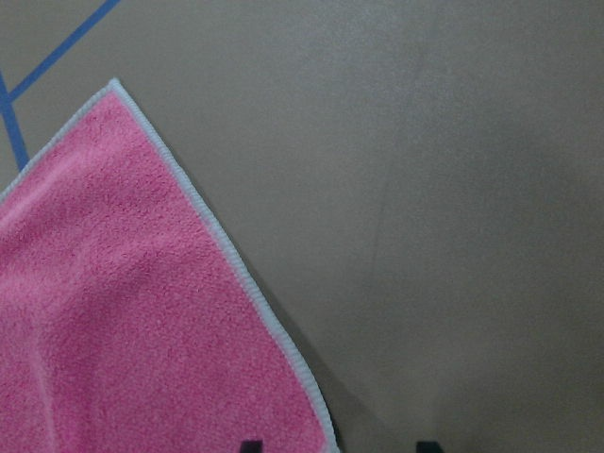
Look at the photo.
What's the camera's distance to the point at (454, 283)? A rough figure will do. 17 centimeters
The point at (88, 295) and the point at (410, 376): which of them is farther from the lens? the point at (88, 295)
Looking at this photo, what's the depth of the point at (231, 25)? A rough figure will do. 24 centimeters
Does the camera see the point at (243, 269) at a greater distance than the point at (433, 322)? yes
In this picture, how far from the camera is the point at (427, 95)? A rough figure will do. 19 centimeters
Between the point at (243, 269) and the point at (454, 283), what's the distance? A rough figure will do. 9 centimeters
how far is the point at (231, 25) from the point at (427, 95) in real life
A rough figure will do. 12 centimeters
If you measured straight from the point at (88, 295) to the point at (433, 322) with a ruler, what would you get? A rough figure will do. 17 centimeters
